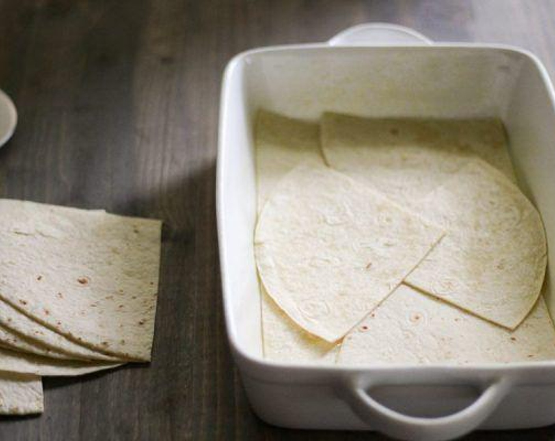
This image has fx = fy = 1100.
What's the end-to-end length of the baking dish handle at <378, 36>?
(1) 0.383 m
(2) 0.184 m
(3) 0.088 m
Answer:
(3)
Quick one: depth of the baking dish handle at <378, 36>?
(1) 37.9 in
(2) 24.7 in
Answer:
(1)
